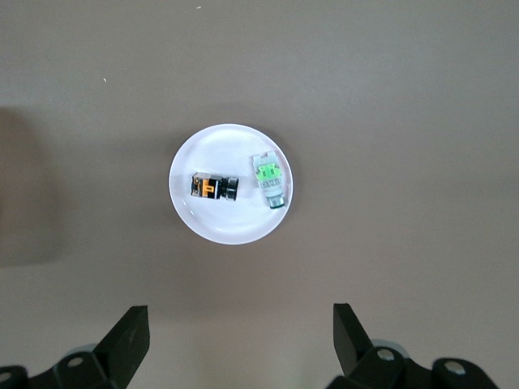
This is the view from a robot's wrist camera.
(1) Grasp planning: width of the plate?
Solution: About 184mm.
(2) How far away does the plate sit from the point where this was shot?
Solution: About 467mm.
